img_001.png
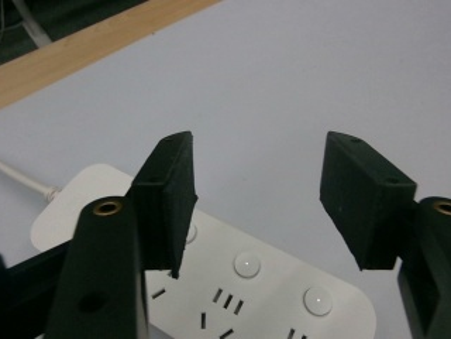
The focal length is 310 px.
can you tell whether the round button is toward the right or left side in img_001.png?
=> right
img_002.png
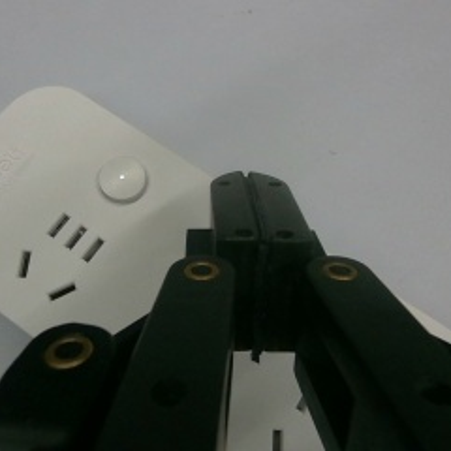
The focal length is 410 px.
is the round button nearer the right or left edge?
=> left
